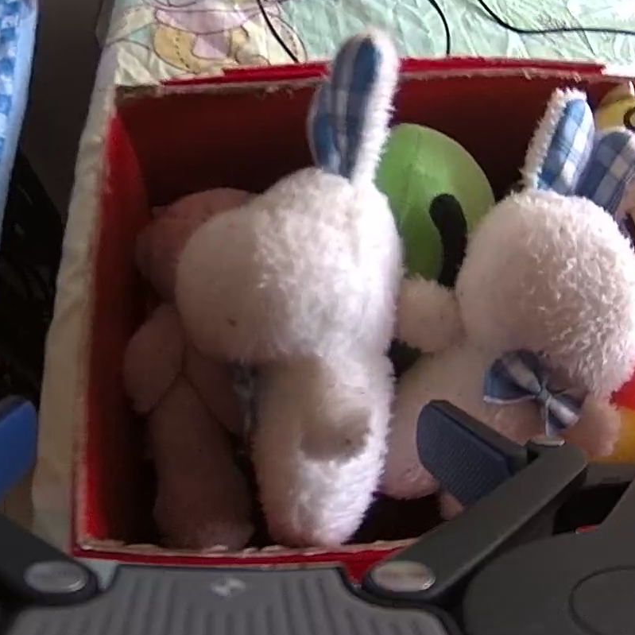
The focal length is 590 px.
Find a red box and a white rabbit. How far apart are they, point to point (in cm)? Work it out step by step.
Red box: at (118, 288), depth: about 23.4 cm
White rabbit: at (294, 304), depth: about 15.8 cm
Gap in the image plane: about 6.2 cm
Depth gap = 23.4 - 15.8 = 7.6 cm
Straight-line distance = sqrt(gap in the image plane^2 + depth gap^2) = sqrt(6.2^2 + 7.6^2) = 9.8 cm
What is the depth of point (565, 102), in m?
0.20
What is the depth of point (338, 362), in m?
0.16
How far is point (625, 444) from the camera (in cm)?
18.0
